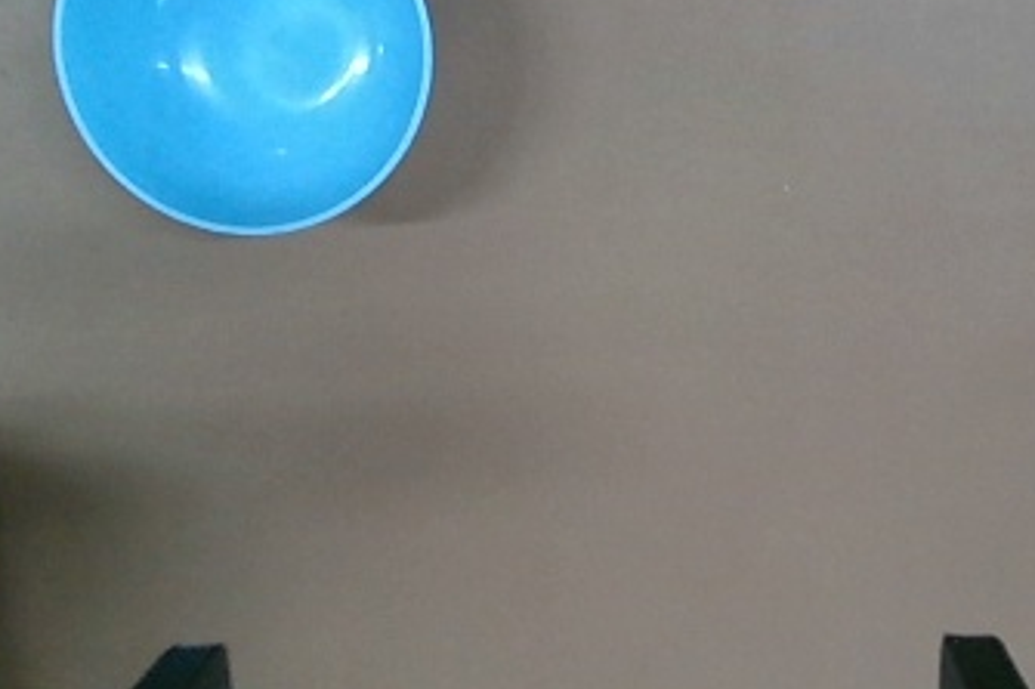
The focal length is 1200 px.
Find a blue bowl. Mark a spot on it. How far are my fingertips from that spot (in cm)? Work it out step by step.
Where the fingertips would meet: at (592, 663), depth ≈ 16.4 cm
Blue bowl: at (242, 26), depth ≈ 46.8 cm
Forward = object depth - fingertip depth = 46.8 - 16.4 = 30.4 cm
Right of the fingertips ≈ -15.6 cm
Down from the fingertips ≈ -13.5 cm
Straight-line distance = √(forward² + right² + down²) = √(30.4² + (-15.6)² + (-13.5)²) = 36.7 cm
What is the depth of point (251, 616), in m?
0.520
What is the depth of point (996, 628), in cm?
53.4
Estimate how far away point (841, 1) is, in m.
0.484
